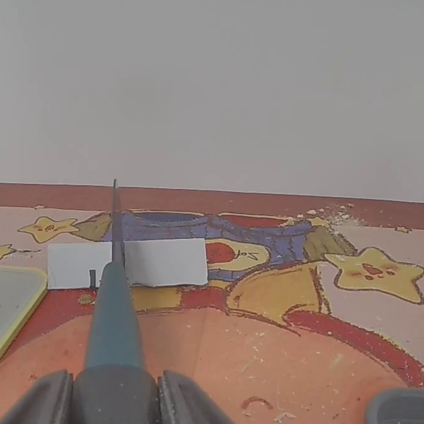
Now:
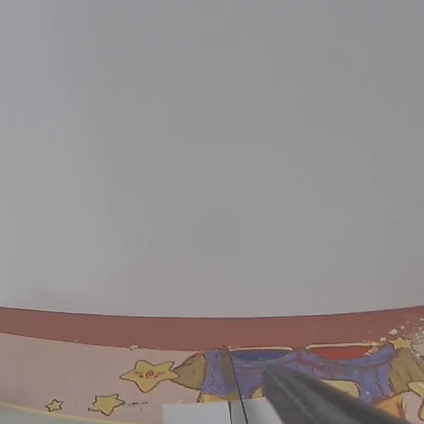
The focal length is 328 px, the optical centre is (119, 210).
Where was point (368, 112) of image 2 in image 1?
out of view
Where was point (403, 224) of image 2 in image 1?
[334, 108]
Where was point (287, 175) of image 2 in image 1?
[218, 40]
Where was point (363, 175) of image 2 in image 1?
[299, 51]
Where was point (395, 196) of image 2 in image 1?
[330, 78]
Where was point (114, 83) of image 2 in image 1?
out of view
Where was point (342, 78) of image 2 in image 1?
out of view
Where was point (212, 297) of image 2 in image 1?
[127, 165]
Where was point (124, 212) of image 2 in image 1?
[42, 70]
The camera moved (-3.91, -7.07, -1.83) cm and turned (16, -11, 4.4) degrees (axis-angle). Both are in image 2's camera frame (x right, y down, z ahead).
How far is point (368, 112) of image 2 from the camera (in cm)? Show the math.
Same point in image 1: out of view, so can't triangulate
Depth ≈ 34.6 cm
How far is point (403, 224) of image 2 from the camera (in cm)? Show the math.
Same point in image 1: (334, 108)
Lens distortion: too large to triangulate
Depth ≈ 33.7 cm
